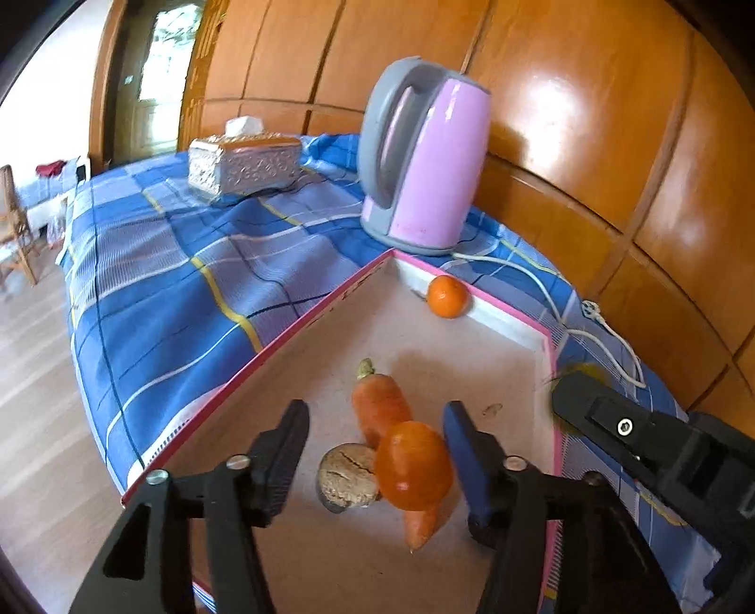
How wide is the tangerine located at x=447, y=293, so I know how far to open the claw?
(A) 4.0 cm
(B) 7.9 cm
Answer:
(A)
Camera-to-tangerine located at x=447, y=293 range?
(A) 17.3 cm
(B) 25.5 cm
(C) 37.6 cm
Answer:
(B)
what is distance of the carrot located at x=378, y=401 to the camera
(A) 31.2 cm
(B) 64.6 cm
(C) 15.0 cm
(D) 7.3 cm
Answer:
(C)
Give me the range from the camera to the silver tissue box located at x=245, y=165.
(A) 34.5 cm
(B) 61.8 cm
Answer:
(A)
